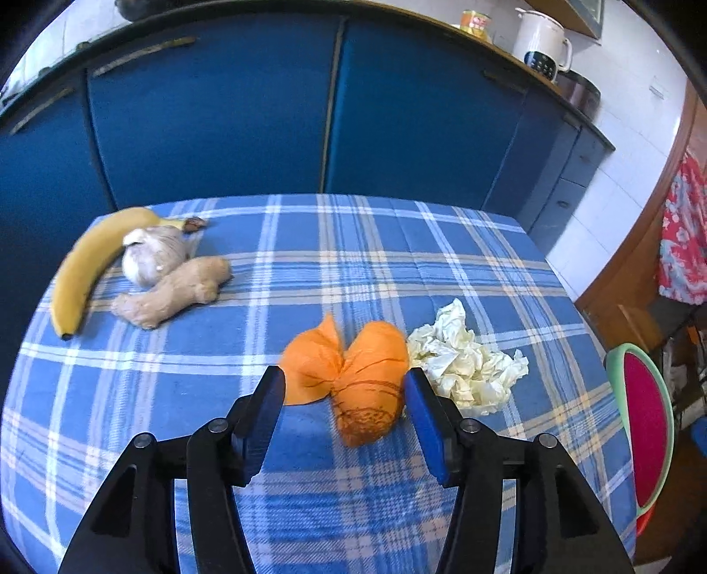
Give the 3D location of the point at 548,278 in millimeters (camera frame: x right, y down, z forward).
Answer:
(215, -25, 234)

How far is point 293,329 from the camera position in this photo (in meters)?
0.163

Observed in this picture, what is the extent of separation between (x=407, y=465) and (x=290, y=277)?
0.459 feet

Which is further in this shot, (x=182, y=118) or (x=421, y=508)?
(x=182, y=118)

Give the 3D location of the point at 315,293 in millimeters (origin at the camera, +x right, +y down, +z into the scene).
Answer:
(-21, -5, 181)

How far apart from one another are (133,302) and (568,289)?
5.239ft

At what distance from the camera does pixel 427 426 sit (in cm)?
8.3

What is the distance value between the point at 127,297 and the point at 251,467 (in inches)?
5.86

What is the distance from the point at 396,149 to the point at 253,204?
33.8cm

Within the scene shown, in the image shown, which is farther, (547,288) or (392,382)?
(547,288)

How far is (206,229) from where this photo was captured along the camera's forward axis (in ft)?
0.692

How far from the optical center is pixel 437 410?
85 millimetres

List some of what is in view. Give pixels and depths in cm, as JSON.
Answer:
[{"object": "orange peel", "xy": [354, 380], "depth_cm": 12.1}]

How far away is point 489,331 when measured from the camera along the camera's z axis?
0.583 feet

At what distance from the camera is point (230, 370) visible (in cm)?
14.1

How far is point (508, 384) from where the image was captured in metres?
0.112

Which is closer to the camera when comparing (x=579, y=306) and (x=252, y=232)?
(x=252, y=232)

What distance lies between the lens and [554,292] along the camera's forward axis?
221 millimetres
